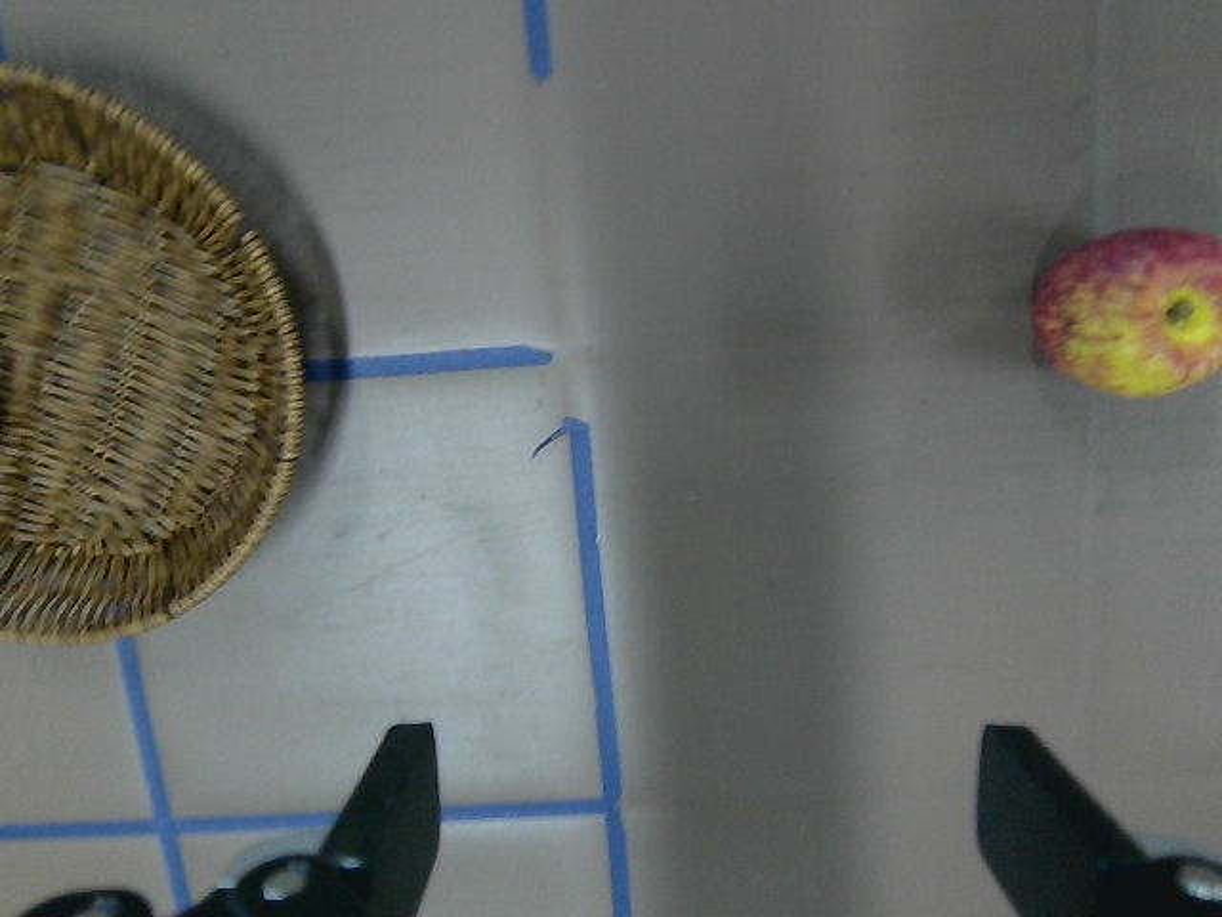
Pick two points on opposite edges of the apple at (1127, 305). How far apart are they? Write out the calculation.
Real size ≈ 6.5 cm
Edge pixels: (1127, 230), (1127, 396)
Size in the image = 396 - 230 = 166 px
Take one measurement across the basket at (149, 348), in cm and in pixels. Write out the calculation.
Real size ≈ 21.2 cm
Edge pixels: (151, 127), (151, 625)
Size in the image = 625 - 127 = 498 px
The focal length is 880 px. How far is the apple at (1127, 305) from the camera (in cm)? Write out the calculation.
Distance = focal length · real size / size in the image = 880 · 6.5 / 166 = 34.5 cm
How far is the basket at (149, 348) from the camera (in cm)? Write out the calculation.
Distance = focal length · real size / size in the image = 880 · 21.2 / 498 = 37.5 cm
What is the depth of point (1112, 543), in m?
0.418
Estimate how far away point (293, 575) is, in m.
0.429
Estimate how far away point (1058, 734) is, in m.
0.440
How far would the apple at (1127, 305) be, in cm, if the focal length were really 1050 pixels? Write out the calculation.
Distance = focal length · real size / size in the image = 1050 · 6.5 / 166 = 41.1 cm
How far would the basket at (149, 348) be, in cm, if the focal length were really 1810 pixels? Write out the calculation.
Distance = focal length · real size / size in the image = 1810 · 21.2 / 498 = 77.1 cm
